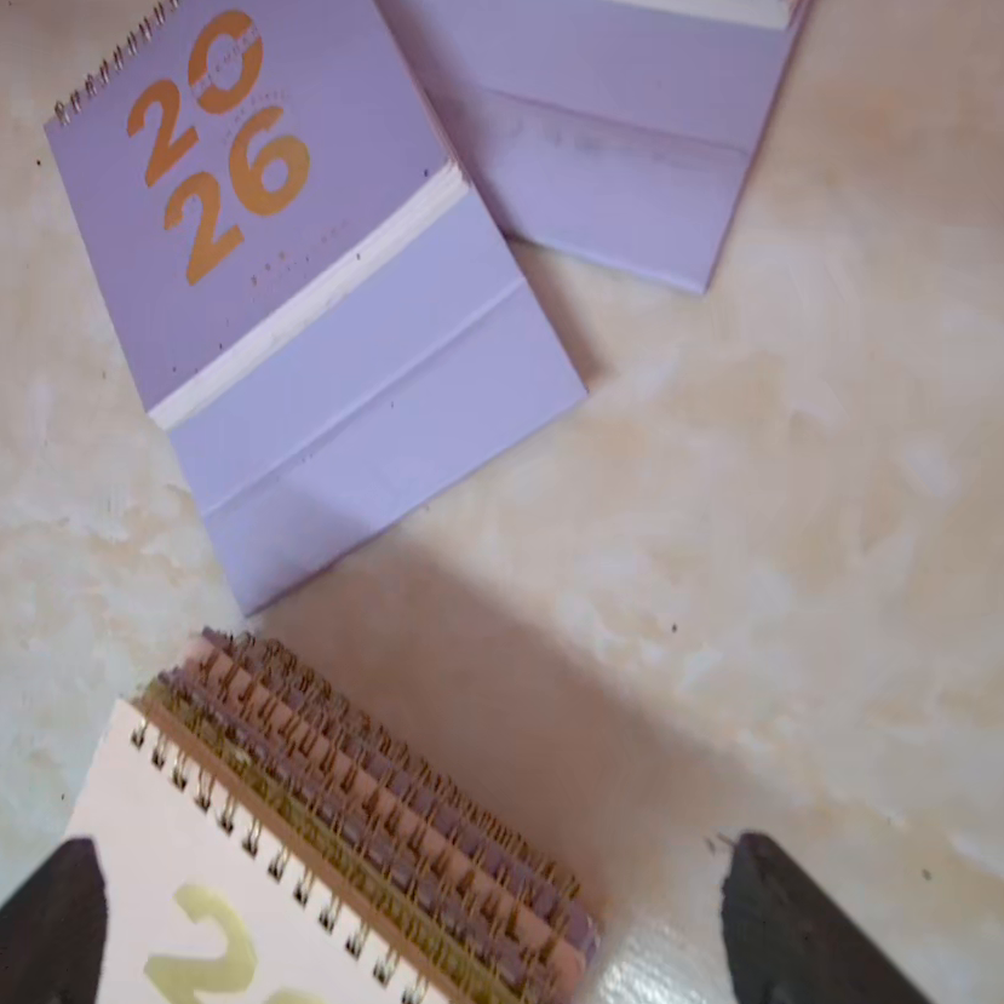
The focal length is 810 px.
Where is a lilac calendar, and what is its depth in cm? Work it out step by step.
Location: (339, 344)
Opposite edges: (150, 13), (416, 504)
Span in the image = sqrt((416 - 150)^2 + (504 - 13)^2) = 558 px
True span: about 21.5 cm
Depth = focal length * true span / span in the image = 810 * 21.5 / 558 = 31.2 cm
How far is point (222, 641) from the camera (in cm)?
27.1
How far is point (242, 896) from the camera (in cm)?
20.5
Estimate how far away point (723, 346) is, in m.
0.241
